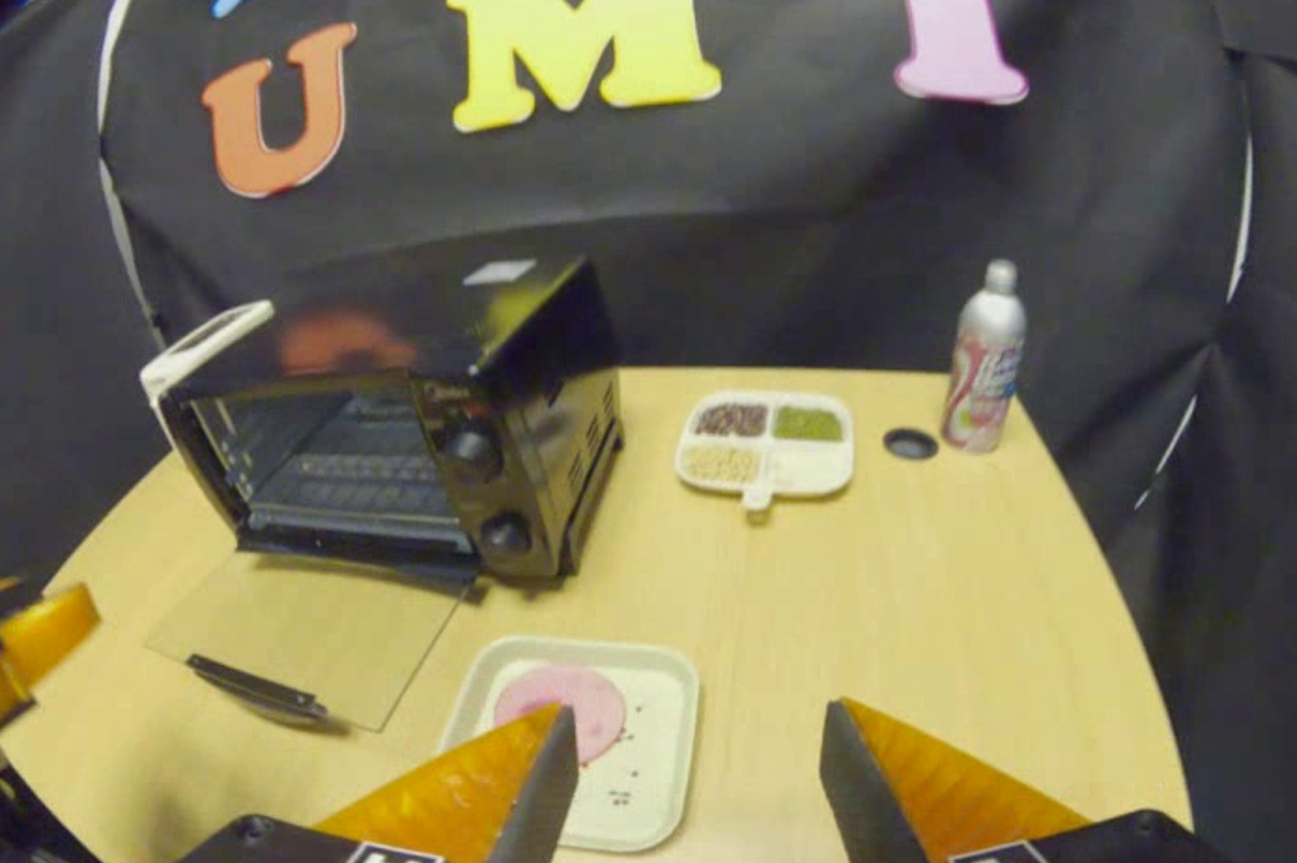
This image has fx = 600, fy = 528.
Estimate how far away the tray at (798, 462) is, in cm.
53.9
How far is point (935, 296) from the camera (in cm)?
65.3
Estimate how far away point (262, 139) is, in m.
0.568
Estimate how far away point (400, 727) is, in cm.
32.1
